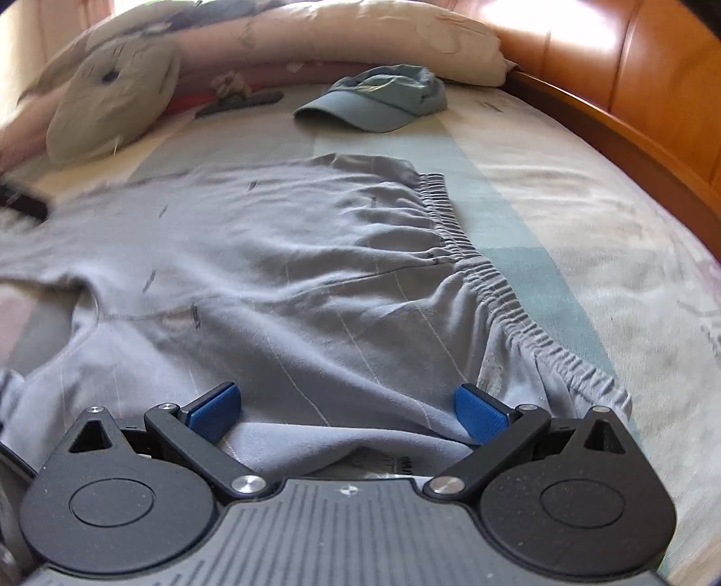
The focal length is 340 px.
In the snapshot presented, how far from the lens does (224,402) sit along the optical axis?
0.380 ft

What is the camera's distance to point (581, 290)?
190 mm

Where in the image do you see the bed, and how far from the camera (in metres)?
[563, 216], 0.252 metres

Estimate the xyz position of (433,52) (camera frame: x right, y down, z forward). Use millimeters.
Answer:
(174, -551, 541)

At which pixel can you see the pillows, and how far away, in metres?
(360,40), 0.530 metres

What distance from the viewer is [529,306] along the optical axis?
181mm

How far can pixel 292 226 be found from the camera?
236 millimetres

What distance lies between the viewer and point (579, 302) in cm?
18.2

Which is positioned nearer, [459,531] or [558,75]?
[459,531]

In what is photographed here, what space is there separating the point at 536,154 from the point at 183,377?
0.452 m

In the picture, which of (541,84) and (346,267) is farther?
(541,84)

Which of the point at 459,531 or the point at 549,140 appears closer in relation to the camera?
the point at 459,531

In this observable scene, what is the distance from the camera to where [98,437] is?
6.9 centimetres

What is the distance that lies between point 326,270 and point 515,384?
11.9cm

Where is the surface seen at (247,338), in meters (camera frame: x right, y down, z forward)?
(-0.051, 0.013, 0.161)

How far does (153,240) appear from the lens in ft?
0.764

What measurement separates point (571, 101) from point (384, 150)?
49.0cm

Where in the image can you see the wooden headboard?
(586, 49)

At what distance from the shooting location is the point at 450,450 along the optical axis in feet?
0.397

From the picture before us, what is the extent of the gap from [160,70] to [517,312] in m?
0.685
